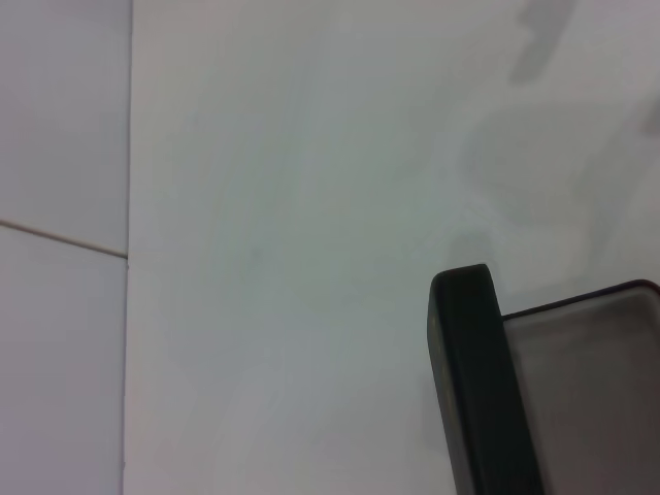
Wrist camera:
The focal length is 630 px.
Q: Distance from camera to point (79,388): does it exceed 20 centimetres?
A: yes
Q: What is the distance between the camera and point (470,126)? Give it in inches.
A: about 11.4 inches
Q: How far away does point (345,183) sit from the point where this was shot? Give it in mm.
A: about 330 millimetres
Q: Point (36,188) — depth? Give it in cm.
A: about 40.2 centimetres
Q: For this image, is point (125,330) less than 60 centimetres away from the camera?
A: yes
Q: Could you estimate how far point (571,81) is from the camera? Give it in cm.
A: about 26.4 centimetres
